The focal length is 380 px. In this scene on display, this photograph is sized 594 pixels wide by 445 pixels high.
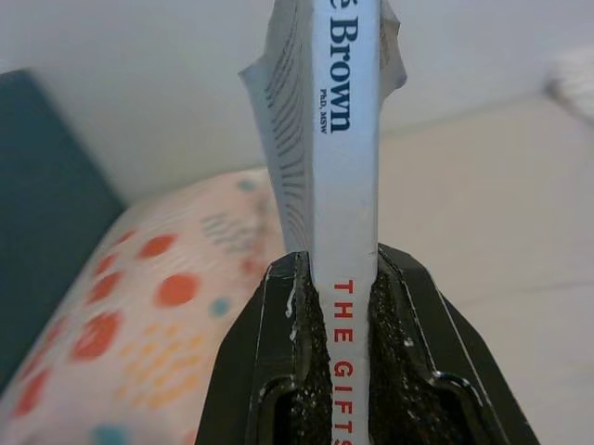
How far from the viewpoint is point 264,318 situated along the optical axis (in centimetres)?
7.0

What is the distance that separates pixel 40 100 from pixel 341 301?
1124 mm

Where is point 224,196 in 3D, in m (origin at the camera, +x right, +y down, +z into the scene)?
(-0.151, -0.058, 0.762)

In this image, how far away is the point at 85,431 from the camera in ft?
1.377

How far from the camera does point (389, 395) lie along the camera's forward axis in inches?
2.62

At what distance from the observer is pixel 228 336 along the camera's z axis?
6.8cm

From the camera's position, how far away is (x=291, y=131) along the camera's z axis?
114 mm

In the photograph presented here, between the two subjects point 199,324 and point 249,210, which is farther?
point 249,210

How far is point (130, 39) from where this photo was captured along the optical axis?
0.899m

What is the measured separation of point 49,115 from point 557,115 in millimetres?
1243

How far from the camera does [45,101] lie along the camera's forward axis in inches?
37.38

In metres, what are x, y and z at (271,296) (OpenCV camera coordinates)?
(-0.005, 0.014, 0.075)

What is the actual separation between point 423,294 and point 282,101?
0.075 meters

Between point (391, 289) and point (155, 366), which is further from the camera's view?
point (155, 366)

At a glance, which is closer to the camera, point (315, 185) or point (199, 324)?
point (315, 185)

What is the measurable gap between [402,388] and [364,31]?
6.5 centimetres

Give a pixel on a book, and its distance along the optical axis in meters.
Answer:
(338, 139), 0.074 meters

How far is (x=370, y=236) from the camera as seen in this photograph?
0.076 meters
